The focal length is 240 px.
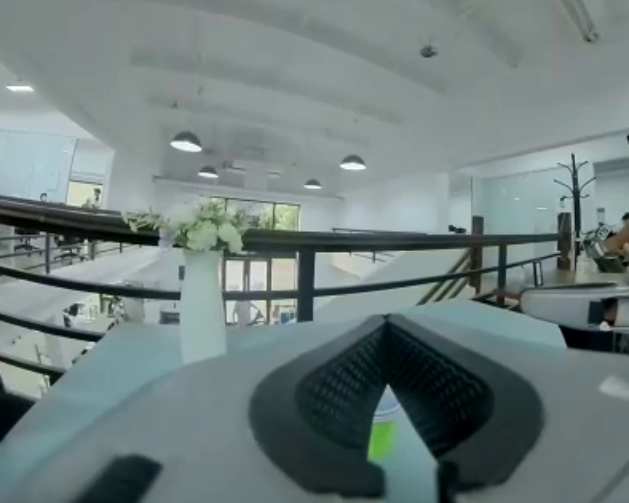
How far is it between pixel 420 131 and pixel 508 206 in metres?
2.43

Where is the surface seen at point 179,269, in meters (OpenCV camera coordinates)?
(-3.691, 0.565, 6.649)

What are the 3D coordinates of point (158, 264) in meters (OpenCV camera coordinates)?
(-4.091, 0.451, 6.260)

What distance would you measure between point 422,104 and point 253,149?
4.29 m

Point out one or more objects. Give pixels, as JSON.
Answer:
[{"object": "cup", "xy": [380, 439]}]

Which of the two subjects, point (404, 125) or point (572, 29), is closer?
point (572, 29)

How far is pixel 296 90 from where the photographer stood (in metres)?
3.79

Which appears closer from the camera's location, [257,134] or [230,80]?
[230,80]

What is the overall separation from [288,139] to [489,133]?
4515mm

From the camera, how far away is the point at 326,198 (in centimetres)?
670.5

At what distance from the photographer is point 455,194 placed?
4824 mm

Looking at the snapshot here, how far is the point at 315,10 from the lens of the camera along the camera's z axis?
2.07 meters

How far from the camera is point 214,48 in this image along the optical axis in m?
2.90

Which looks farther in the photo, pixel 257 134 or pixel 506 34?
pixel 257 134

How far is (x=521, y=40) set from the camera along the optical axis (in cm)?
153.4

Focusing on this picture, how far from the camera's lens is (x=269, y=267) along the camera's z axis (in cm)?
761.1

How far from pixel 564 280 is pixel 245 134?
6.21 meters

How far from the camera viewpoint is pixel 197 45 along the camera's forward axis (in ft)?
9.24
